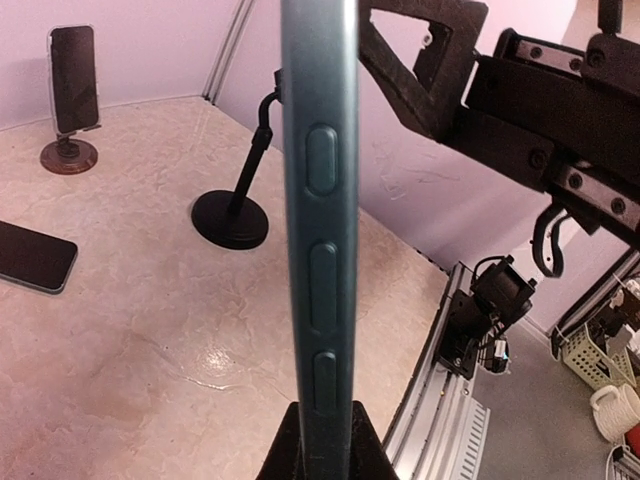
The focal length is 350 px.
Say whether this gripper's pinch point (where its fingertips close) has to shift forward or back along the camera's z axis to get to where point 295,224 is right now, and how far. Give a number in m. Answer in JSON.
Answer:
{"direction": "back", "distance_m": 0.046}

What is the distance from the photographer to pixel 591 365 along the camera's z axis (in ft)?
1.85

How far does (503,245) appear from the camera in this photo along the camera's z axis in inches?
26.23

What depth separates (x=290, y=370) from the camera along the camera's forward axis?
35.6 cm

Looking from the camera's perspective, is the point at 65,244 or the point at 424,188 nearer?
the point at 65,244

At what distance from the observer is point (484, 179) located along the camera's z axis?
63.7cm

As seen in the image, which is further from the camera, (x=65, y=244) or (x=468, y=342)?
(x=468, y=342)

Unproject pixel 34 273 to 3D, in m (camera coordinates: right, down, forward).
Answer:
(-0.293, 0.034, 0.277)

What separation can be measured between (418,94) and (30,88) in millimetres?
636

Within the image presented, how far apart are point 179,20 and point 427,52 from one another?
0.70 metres

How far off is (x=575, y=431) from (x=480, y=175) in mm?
528

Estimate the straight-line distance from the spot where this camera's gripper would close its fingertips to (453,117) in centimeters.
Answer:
12.4

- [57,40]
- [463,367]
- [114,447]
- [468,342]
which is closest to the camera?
[114,447]

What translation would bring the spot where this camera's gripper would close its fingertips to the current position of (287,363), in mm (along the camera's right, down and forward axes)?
(-37, 80, 266)

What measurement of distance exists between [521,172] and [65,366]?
0.35 meters

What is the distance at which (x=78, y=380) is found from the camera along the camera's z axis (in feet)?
0.79

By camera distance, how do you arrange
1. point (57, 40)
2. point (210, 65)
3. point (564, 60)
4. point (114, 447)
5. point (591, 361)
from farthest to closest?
point (210, 65), point (591, 361), point (57, 40), point (114, 447), point (564, 60)

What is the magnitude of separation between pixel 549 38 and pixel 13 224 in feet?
2.81

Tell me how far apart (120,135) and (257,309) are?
0.40m

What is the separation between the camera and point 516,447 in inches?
15.22

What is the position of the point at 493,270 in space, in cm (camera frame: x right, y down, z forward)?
(24.0, 4.2, 45.3)

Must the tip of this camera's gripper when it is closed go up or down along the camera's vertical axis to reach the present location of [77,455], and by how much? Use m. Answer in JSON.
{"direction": "down", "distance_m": 0.118}

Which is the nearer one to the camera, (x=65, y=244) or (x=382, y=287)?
(x=65, y=244)

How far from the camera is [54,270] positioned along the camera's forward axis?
29.4 centimetres

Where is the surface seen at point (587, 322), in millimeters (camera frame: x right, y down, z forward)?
(573, 176, 597)

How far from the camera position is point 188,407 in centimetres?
27.6

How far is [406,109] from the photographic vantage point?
0.12m
